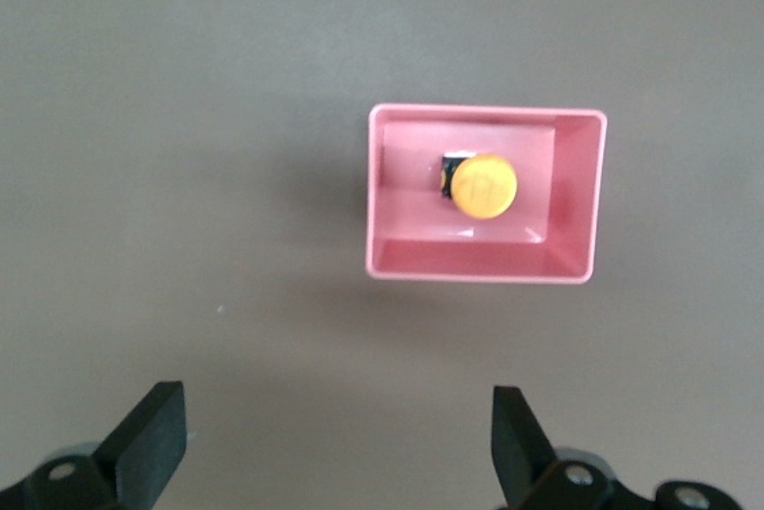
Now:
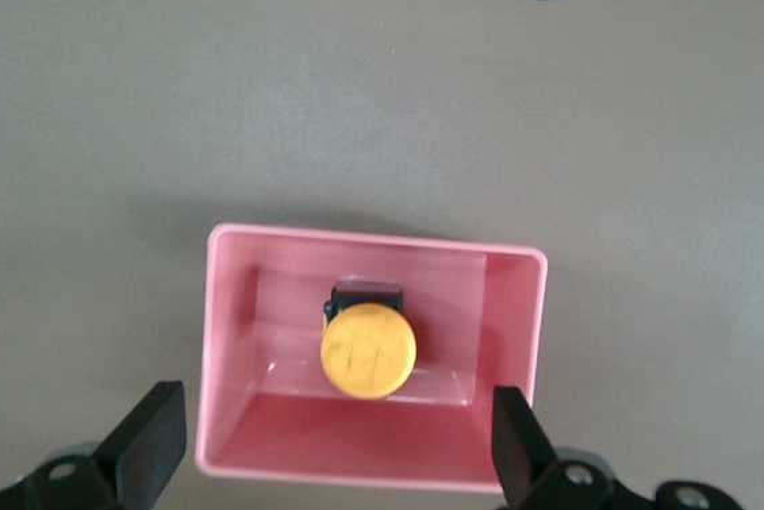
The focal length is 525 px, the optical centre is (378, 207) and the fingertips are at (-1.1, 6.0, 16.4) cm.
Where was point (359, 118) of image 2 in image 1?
[454, 27]
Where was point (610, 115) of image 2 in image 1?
[651, 13]
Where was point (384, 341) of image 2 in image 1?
[496, 177]
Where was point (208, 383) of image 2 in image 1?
[374, 216]
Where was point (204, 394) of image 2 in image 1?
[371, 223]
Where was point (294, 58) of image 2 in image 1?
out of view
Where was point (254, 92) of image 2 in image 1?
[374, 11]
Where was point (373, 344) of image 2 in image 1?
[488, 179]
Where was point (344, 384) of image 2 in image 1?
[468, 209]
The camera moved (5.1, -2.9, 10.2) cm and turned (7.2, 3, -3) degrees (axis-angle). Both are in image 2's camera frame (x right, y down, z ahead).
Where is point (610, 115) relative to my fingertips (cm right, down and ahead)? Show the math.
In image 1: (651, 13)
Lens distortion: small, but the parallax is too slight for a reliable depth
Depth by eye ≈ 29.2 cm
Right of the camera = (x - centre x) * depth / focal length = (610 - 378) * 29.2 / 525 = 12.9 cm
Down from the camera = (y - centre y) * depth / focal length = (115 - 207) * 29.2 / 525 = -5.1 cm
Offset = (right, down, depth) - fingertips = (12.9, -5.1, 29.2) - (-1.1, 6.0, 16.4) = (14.0, -11.1, 12.8) cm
Between the fingers? no
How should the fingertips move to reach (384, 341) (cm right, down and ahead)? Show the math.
In image 1: (496, 177)
Lens distortion: small
Corrected for the turn = (496, 177) rotated by (-7.2, -3, 3) degrees = (467, 248)
Shift in y = 248 - 341 = -93 px
Pixels from centre = 248 - 207 = 41 px
Depth = (focal length * move down - pixels from centre * move ahead) / shift = (525 * (-2.9) - 41 * 10.2) / (-93) = (-1522.5 - 418.2) / (-93) = -1940.7 / (-93) = 20.9 cm
Right of the camera = (x - centre x) * depth / focal length = (384 - 378) * 20.9 / 525 = 0.2 cm
Down from the camera = (y - centre y) * depth / focal length = (341 - 207) * 20.9 / 525 = 5.3 cm
Offset = (right, down, depth) - fingertips = (0.2, 5.3, 20.9) - (-1.1, 6.0, 16.4) = (1.3, -0.7, 4.5) cm
Between the fingers? no
